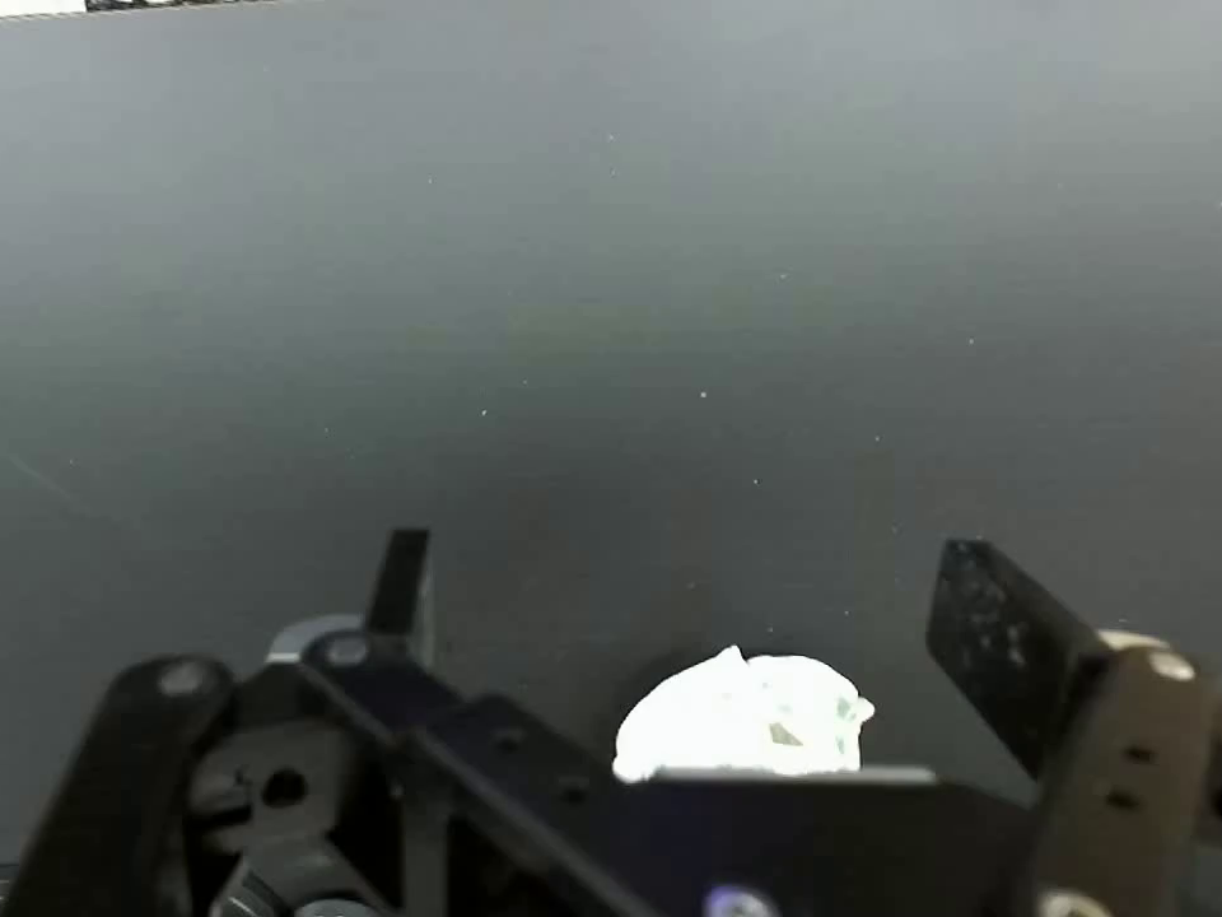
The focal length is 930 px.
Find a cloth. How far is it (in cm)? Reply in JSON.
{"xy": [745, 713], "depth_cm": 48.3}
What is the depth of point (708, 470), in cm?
52.7
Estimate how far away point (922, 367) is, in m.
0.507
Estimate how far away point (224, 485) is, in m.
0.532
